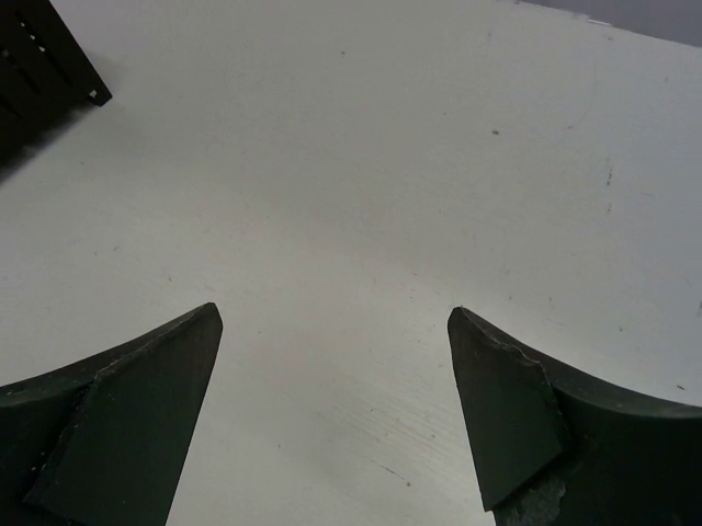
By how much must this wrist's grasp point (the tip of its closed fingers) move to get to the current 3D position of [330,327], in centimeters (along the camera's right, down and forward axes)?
(-1.0, 2.8, 18.6)

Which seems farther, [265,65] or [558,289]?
[265,65]

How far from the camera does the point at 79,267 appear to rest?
379mm

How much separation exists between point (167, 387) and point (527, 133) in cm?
41.6

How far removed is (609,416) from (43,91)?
0.542m

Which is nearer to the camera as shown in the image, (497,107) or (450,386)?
(450,386)

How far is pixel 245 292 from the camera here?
356 millimetres

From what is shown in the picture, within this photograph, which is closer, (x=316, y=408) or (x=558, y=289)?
(x=316, y=408)

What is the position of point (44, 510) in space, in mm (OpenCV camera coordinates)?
(-50, 39, 69)

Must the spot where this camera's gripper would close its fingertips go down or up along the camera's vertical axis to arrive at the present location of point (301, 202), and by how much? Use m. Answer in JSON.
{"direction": "up", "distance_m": 0.079}

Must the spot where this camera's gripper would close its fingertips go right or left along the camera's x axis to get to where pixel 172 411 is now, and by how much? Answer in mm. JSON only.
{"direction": "left", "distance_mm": 41}

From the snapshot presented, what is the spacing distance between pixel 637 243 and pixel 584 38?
0.279m

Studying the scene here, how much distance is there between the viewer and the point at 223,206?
40.1 cm

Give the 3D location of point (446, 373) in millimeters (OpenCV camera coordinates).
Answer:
(70, 75, 312)

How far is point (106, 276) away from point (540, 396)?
1.260 feet

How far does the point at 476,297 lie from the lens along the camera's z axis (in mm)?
340

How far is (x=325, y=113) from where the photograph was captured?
1.487 ft

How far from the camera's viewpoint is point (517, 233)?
365 mm

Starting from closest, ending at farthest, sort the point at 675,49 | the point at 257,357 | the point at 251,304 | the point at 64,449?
the point at 64,449, the point at 257,357, the point at 251,304, the point at 675,49

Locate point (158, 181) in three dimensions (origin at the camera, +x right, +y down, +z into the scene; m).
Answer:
(-0.191, -0.087, 0.423)

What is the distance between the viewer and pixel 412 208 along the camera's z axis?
1.266 feet

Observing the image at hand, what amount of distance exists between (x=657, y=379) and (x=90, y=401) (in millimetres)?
349

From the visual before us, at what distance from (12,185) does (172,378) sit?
1.491 feet

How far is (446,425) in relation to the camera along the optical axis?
0.967ft

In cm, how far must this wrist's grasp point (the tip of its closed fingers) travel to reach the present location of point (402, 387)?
17.9

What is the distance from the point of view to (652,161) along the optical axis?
394mm

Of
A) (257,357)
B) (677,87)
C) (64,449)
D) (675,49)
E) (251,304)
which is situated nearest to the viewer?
(64,449)
